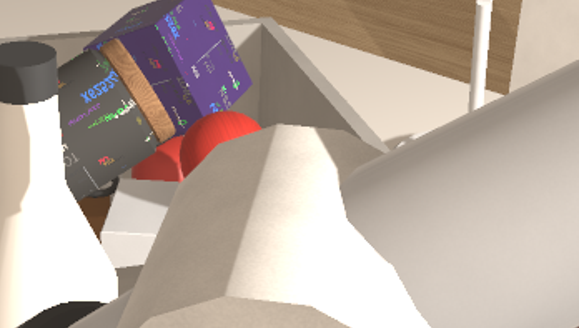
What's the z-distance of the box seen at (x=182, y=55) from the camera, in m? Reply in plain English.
Roughly 0.899 metres from the viewpoint.

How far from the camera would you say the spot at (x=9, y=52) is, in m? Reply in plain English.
Depth: 0.510 metres.

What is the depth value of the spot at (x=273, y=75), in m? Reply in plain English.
About 1.057 metres.

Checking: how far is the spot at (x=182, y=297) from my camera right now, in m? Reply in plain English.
Around 0.236 metres.

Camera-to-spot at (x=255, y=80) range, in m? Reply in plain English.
It's 1.098 metres away.

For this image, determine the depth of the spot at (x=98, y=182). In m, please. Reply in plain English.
Estimated at 0.805 metres.

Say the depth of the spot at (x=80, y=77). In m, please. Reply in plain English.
Maybe 0.788 metres.

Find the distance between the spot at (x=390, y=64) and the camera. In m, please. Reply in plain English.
It's roughly 1.321 metres from the lens.

